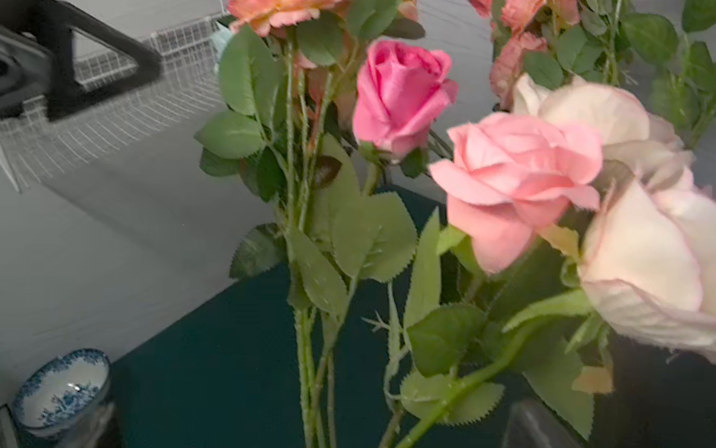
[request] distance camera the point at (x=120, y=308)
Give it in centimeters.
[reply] 84.8 cm.
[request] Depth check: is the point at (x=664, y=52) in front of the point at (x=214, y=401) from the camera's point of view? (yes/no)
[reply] Yes.
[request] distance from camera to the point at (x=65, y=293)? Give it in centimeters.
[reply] 78.4 cm.
